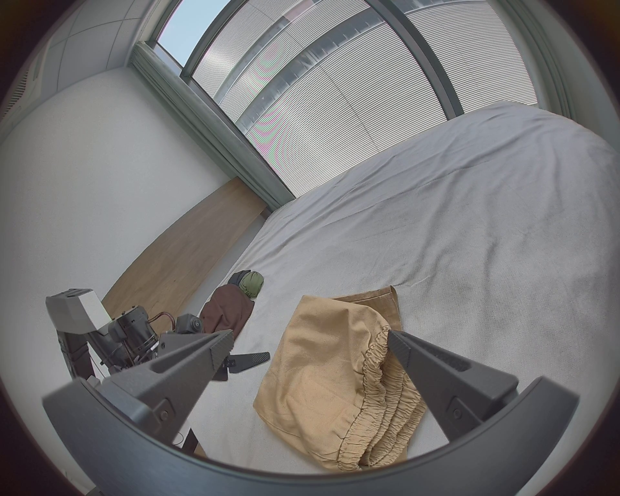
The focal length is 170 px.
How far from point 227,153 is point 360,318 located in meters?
1.52

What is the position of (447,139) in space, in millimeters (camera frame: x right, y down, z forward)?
(569, -446, 488)

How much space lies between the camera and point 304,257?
21.58 inches

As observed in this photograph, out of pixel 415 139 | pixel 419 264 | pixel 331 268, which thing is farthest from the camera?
pixel 415 139

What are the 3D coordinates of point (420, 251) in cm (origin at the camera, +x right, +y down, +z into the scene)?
(20.6, 0.6, 27.5)

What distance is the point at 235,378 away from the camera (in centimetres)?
32.9

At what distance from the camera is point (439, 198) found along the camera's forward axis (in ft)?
1.08

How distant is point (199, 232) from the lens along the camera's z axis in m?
1.00

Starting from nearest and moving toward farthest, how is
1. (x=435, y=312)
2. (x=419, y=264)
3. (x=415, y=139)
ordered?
(x=435, y=312)
(x=419, y=264)
(x=415, y=139)

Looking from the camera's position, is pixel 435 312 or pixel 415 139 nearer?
pixel 435 312

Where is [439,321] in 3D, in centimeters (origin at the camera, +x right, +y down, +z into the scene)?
(17.4, 9.7, 17.7)

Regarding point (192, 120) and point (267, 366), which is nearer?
point (267, 366)

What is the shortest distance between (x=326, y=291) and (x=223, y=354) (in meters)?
0.31

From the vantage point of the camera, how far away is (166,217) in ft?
2.95

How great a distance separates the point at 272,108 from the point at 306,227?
105.5 centimetres

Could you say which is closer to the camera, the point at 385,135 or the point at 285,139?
the point at 385,135

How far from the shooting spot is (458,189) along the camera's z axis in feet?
0.98

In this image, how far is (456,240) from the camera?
234 mm

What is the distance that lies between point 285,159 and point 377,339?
55.59 inches

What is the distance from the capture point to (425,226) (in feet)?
1.00

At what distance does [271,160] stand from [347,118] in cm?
70.0

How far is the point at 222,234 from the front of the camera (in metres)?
1.12

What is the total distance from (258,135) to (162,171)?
0.81 metres
